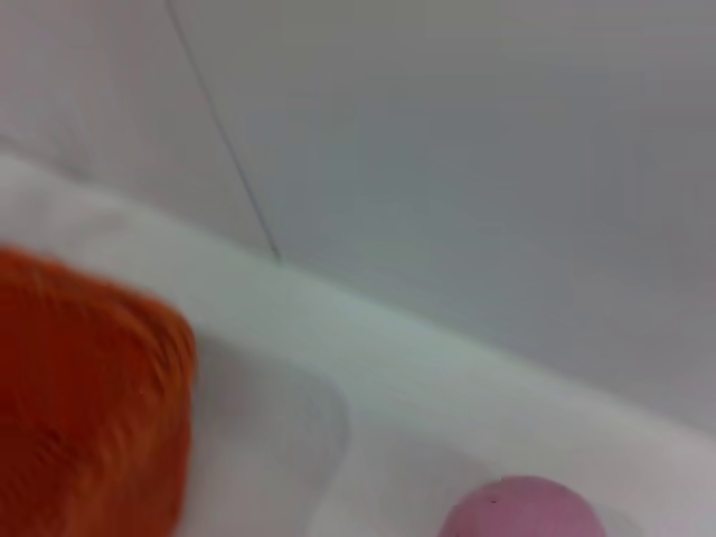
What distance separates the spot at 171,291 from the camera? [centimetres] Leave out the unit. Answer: 37.8
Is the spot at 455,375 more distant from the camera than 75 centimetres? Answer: No
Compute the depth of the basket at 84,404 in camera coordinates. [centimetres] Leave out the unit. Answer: 30.1
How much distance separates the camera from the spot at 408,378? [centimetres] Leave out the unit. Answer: 32.0
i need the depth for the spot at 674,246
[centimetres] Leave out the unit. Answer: 21.8
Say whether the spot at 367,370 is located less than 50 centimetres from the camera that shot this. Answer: Yes
